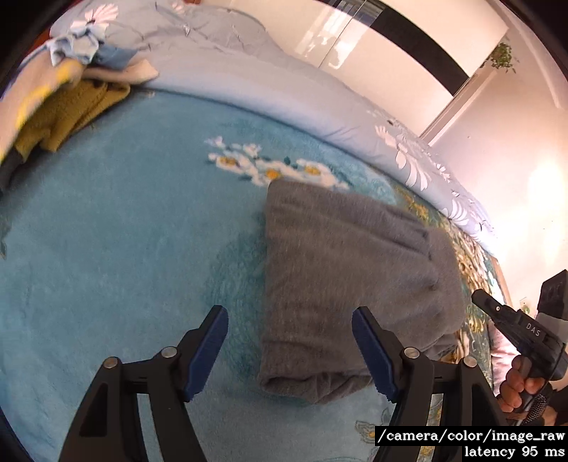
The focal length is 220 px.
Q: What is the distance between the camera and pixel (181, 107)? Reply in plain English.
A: Looks like 29.8 cm.
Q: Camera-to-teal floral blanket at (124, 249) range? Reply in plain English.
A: 15.4 cm or so.
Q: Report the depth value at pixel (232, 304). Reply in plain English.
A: It's 17.5 cm away.
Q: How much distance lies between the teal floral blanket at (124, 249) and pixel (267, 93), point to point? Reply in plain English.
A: Straight line: 38.1 cm.
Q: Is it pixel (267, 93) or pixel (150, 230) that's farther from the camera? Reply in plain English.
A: pixel (267, 93)
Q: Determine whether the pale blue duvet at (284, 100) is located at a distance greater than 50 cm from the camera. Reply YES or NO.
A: NO.
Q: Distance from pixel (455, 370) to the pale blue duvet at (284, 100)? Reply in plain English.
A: It comes to 46.8 cm.
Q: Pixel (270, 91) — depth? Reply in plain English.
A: Roughly 35.6 cm from the viewpoint.
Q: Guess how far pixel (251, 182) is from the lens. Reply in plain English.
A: I'd say 26.6 cm.
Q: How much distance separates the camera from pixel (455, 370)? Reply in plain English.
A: I'd estimate 6.1 cm.
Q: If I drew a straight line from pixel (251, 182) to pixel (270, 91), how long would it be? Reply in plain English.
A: The distance is about 25.4 cm.
